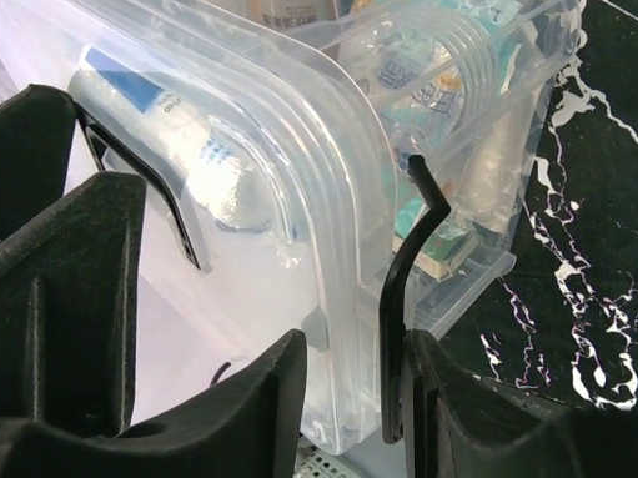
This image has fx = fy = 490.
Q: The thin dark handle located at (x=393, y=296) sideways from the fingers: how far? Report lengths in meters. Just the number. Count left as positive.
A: -0.011
